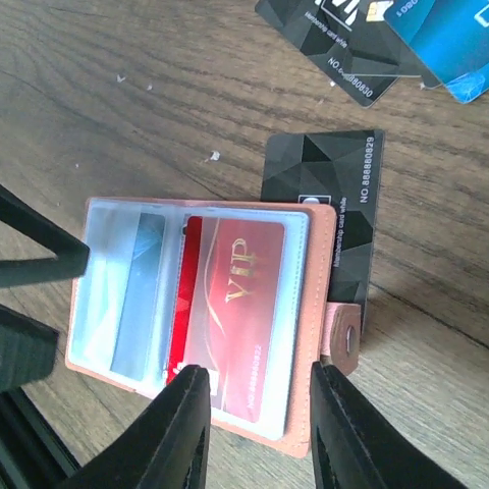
In a left-right flipped copy of this picture, which side would the red card @ (239, 262) be on relative to the blue card @ (473, 43), left or right?
Right.

If the goal is to get the blue card @ (473, 43) farther from the photo's vertical midline, should I tap its right or left side?
Left.

In a horizontally flipped copy of this photo, which side of the black card @ (317, 25) would the red card @ (239, 262) be on: right or left?
Right.

